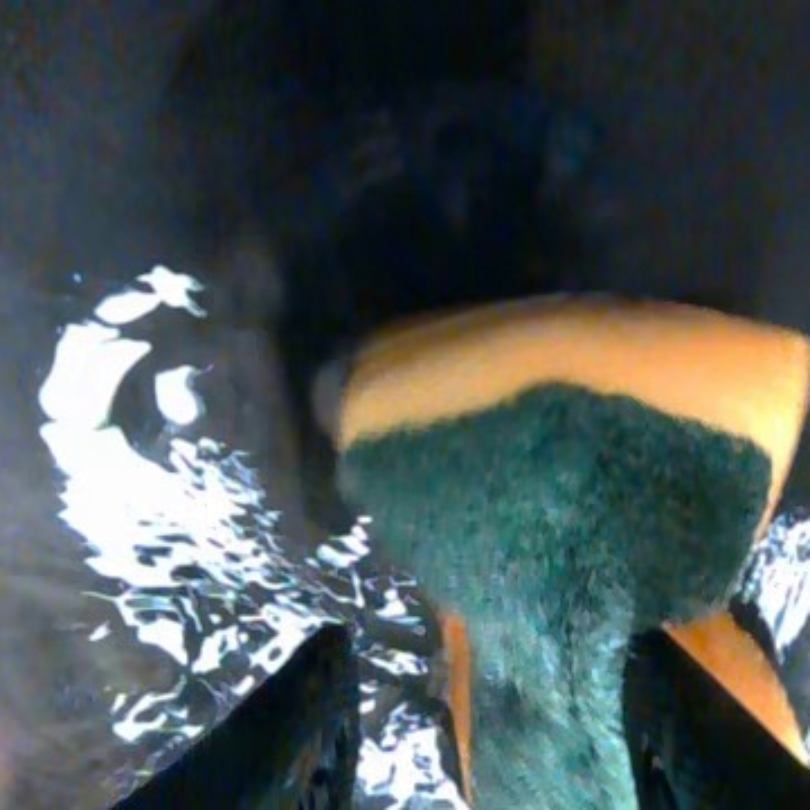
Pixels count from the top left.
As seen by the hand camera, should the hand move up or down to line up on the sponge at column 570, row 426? up
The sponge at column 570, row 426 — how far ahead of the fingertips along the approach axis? 0.4 in
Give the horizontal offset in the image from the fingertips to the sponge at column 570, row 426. 0.4 in to the right
